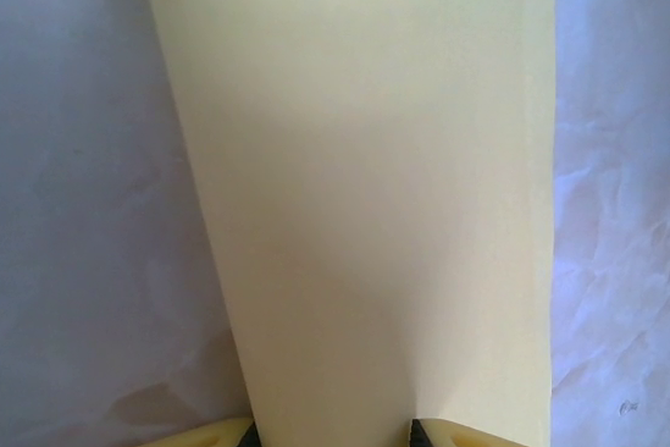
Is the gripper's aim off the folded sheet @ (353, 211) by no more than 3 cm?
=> no
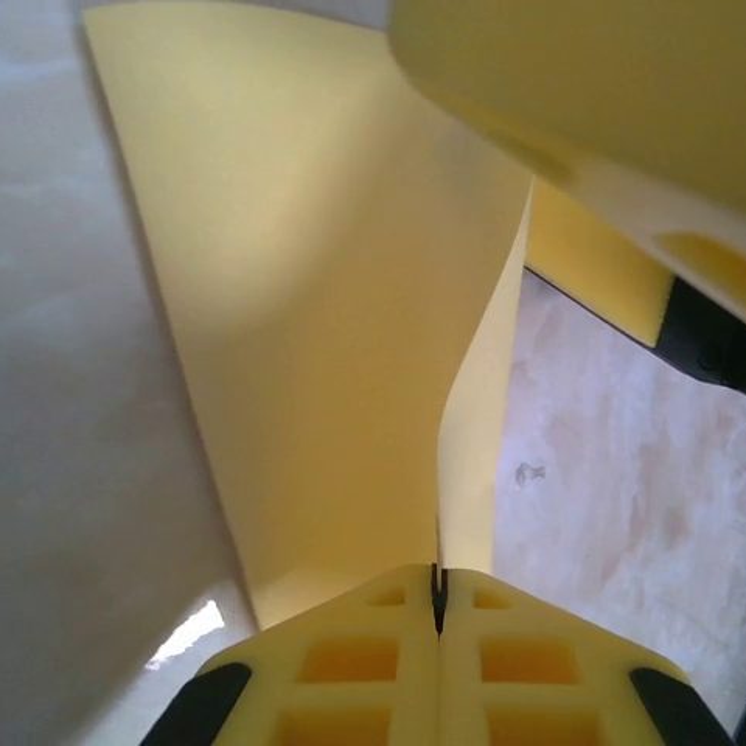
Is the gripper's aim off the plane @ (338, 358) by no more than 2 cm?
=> no
